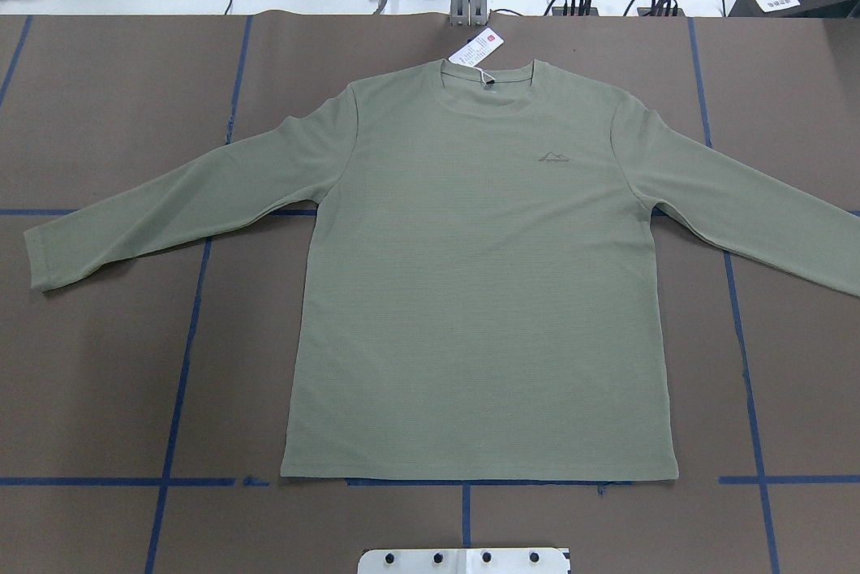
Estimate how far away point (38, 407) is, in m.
0.788
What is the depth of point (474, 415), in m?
0.784
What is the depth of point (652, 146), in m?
0.940
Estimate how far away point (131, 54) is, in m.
0.998
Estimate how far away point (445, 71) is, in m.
0.986
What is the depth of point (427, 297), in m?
0.847
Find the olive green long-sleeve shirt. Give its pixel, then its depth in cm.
(479, 299), 85.0 cm
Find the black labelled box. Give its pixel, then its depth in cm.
(748, 3), 111.2 cm
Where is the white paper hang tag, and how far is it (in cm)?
(483, 44), 101.9 cm
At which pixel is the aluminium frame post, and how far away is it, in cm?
(468, 6), 99.0 cm
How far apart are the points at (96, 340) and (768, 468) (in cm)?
95.9
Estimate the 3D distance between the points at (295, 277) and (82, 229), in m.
0.345
